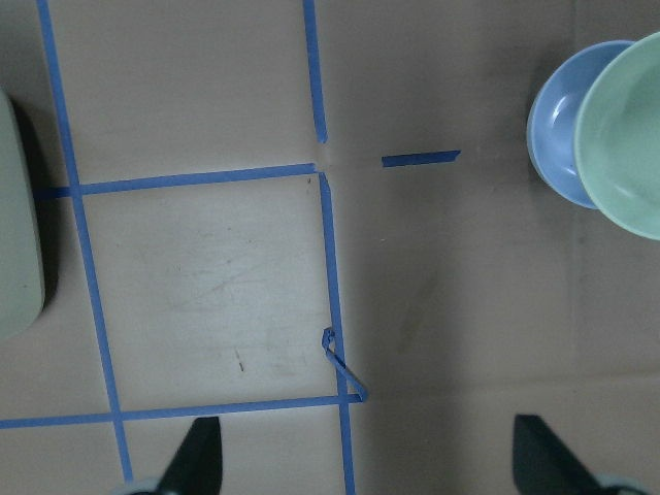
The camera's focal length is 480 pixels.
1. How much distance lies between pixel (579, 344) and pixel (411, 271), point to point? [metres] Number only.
0.188
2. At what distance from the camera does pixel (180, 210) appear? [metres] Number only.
0.462
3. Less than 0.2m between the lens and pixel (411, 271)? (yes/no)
No
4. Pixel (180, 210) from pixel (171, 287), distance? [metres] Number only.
0.078
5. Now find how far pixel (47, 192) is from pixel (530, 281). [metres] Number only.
0.479
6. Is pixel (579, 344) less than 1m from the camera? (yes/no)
Yes
